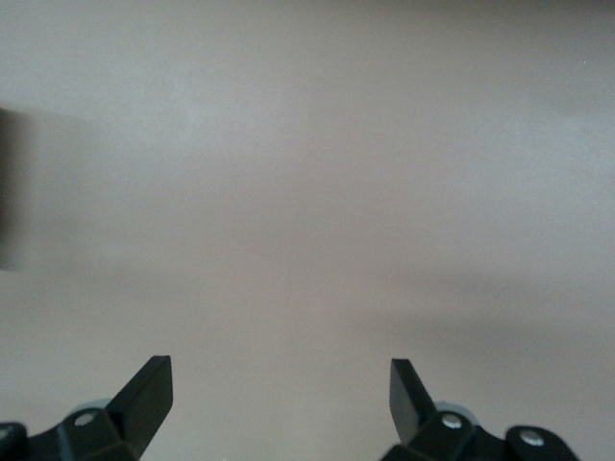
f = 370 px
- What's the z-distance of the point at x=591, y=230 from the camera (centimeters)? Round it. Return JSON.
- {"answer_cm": 53}
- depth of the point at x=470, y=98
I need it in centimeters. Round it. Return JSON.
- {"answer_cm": 52}
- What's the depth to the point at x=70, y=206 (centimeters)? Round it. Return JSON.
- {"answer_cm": 58}
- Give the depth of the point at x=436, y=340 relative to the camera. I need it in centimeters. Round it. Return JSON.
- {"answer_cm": 57}
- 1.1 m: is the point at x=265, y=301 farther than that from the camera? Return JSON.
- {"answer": false}
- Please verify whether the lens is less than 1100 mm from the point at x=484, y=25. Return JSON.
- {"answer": true}
